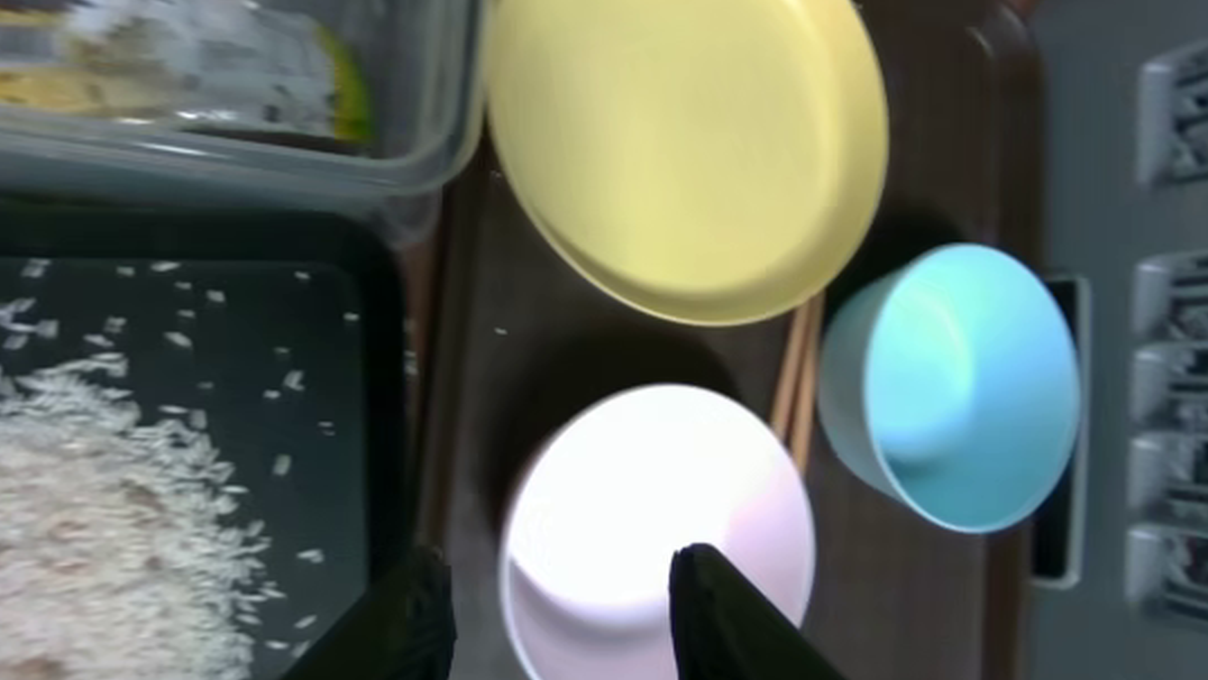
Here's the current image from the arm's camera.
Width-wise, the light blue bowl seen at (950, 366) comes in at 4.6 inches.
The nearer to the camera, of the light blue bowl seen at (950, 366) and the white bowl seen at (663, 476), is the white bowl.
Measured in 3D, the distance from the white bowl seen at (663, 476) to the light blue bowl seen at (950, 366) is 6.3 inches.
